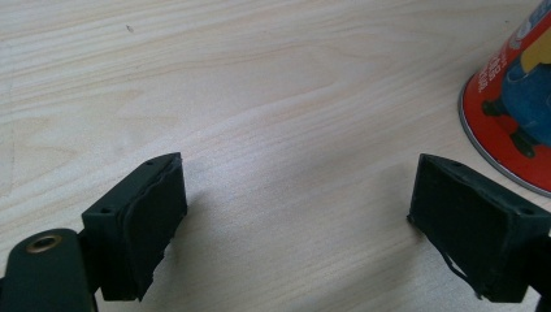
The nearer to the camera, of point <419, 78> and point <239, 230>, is point <239, 230>.
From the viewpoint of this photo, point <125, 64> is 13.6 cm away.
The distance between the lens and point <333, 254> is 9.6 cm.
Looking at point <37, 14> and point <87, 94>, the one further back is point <37, 14>.
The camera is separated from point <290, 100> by 12.6 cm.
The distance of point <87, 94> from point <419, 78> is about 15.3 cm.
